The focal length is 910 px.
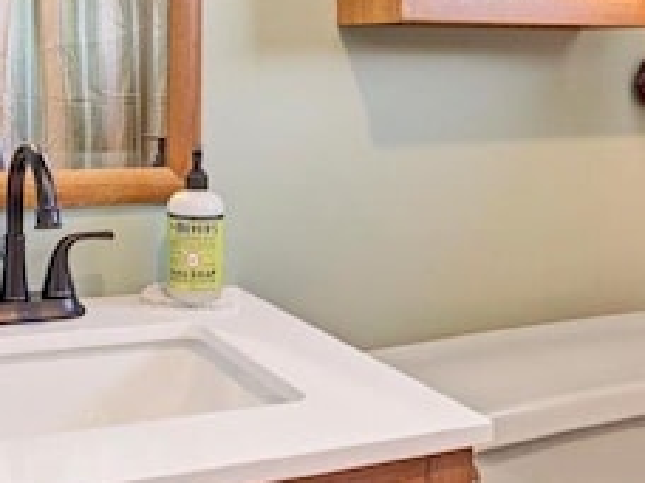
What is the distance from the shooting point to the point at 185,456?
75 centimetres

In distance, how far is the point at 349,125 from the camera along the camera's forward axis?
139 centimetres

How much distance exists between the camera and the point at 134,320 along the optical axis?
1.12 metres

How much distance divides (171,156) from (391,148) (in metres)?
0.37

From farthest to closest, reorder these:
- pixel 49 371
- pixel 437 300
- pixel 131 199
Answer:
pixel 437 300
pixel 131 199
pixel 49 371

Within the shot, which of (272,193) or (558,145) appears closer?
(272,193)

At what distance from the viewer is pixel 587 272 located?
5.44 feet

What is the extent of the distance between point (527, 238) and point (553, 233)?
5 cm

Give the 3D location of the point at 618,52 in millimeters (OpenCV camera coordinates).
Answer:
(496, -331, 1639)

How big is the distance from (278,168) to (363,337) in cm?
30

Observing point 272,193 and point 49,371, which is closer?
point 49,371

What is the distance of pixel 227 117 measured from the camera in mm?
1289

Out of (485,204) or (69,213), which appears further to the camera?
(485,204)

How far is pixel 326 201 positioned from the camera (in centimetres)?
138

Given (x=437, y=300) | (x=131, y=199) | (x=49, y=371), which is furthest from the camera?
(x=437, y=300)

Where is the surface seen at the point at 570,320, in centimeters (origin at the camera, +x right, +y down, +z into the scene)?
(40, 12, 163)

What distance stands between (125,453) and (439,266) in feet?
2.76

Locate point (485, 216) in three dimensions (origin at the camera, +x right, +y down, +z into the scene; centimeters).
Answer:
(25, -5, 154)

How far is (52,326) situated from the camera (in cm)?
107

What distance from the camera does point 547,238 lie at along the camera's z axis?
161 cm

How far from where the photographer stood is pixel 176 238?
1.16 meters

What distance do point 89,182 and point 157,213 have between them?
113 mm

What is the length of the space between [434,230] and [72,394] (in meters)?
0.67
